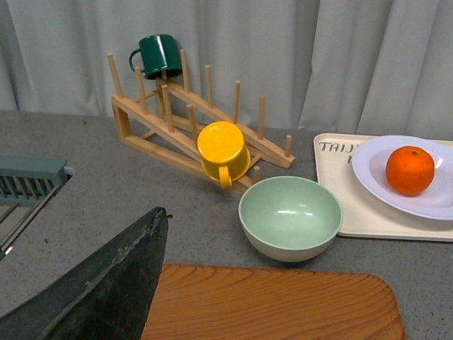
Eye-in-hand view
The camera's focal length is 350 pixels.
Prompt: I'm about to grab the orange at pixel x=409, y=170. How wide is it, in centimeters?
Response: It measures about 7.3 cm.

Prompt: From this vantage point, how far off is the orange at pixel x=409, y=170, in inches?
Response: It's about 21.3 in away.

